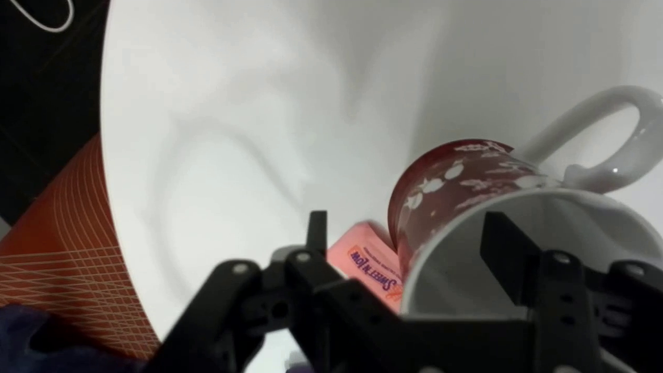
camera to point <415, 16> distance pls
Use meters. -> Roughly 0.191 m.
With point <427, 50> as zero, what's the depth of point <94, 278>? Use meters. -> Roughly 0.369 m farther from the camera.
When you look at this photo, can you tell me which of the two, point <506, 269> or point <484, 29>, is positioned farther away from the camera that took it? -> Point <484, 29> is farther.
